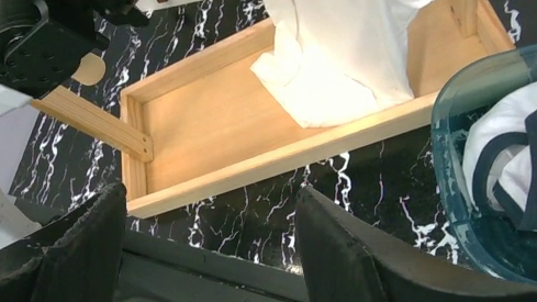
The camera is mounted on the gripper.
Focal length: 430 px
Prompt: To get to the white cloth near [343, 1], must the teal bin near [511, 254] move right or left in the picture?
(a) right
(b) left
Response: b

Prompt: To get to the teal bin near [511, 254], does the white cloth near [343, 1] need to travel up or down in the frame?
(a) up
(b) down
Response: b

